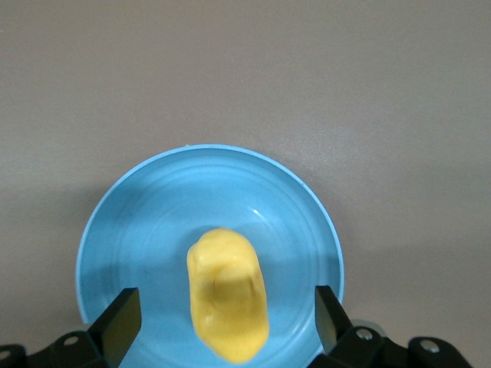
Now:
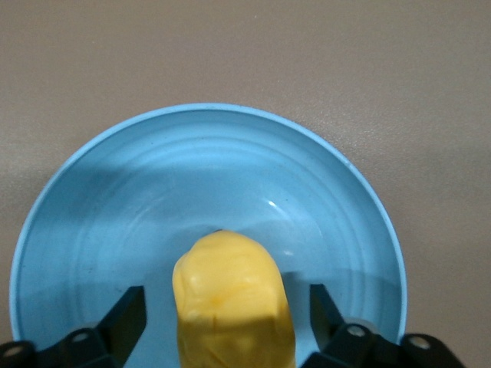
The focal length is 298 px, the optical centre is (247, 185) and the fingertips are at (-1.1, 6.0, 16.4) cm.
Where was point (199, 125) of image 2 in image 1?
[203, 157]
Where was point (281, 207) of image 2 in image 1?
[260, 213]
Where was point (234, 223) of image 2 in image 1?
[227, 224]
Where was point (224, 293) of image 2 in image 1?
[220, 265]
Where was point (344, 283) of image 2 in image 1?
[305, 265]
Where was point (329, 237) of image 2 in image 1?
[294, 233]
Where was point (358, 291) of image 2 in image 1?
[315, 270]
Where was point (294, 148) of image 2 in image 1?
[269, 172]
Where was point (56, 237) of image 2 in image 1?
[104, 234]
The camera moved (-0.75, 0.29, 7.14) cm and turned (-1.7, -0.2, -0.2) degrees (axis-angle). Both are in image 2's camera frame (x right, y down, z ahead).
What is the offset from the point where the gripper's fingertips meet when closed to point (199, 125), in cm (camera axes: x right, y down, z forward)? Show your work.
Match in image 1: (203, 157)
Lens distortion: small
Corrected for the turn = (203, 157) rotated by (1.7, 0.2, 0.2) degrees = (204, 148)
Shift in y = 148 - 125 = 23 px
Pixels from centre = 148 - 185 = -37 px
Depth = (focal length · move down - pixels from centre · move ahead) / shift = (298 · 0.29 - (-37) · 7.14) / 23 = (86.42 - (-264.18)) / 23 = 350.6 / 23 = 15.2 cm
Right of the camera = (x - centre x) · depth / focal length = (199 - 247) · 15.2 / 298 = -2.4 cm
Down from the camera = (y - centre y) · depth / focal length = (125 - 185) · 15.2 / 298 = -3.1 cm
From the fingertips = (right, down, depth) - fingertips = (-2.4, -3.1, 15.2) - (-1.1, 6.0, 16.4) = (-1.3, -9.1, -1.2) cm
Would closing now pinch that exact spot? no
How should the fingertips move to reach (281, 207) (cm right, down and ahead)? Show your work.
Match in image 1: (260, 213)
Lens distortion: small
Corrected for the turn = (260, 213) rotated by (1.7, 0.2, 0.2) degrees = (261, 204)
Shift in x = 261 - 281 = -20 px
Pixels from centre = 261 - 247 = 14 px
Depth = (focal length · move right - pixels from centre · move ahead) / shift = (298 · (-0.75) - 14 · 7.14) / (-20) = (-223.5 - 99.96) / (-20) = -323.46 / (-20) = 16.2 cm
Right of the camera = (x - centre x) · depth / focal length = (281 - 247) · 16.2 / 298 = 1.8 cm
Down from the camera = (y - centre y) · depth / focal length = (207 - 185) · 16.2 / 298 = 1.2 cm
From the fingertips = (right, down, depth) - fingertips = (1.8, 1.2, 16.2) - (-1.1, 6.0, 16.4) = (2.9, -4.8, -0.2) cm
Would closing now pinch that exact spot? no
